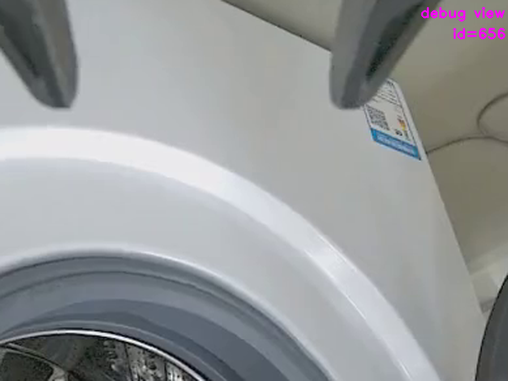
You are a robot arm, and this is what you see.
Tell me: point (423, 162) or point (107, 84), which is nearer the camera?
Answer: That would be point (107, 84).
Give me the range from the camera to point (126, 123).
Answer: Point (126, 123) sits about 42.5 cm away.
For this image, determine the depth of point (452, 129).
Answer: It's roughly 86.1 cm from the lens.
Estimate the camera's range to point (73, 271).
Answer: 36.7 cm, roughly.
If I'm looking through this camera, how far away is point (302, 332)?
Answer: That's 45.2 cm.
